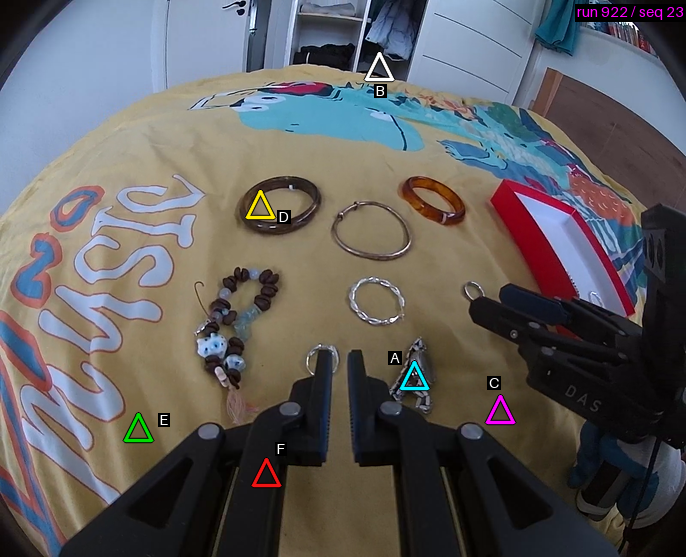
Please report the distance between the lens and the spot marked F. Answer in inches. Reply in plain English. The spot marked F has a depth from the camera of 1.9 inches.
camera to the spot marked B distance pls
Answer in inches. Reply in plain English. In camera coordinates, the spot marked B has a depth of 52.4 inches.
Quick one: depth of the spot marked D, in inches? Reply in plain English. The spot marked D has a depth from the camera of 8.7 inches.
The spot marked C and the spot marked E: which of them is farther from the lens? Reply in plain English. Ranking the spot marked C and the spot marked E by depth, the farther comes out as the spot marked C.
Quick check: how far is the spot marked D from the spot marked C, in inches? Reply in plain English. Straight-line distance, the spot marked D to the spot marked C: 9.8 inches.
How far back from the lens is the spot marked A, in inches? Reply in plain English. The distance between the lens and the spot marked A is 5.7 inches.
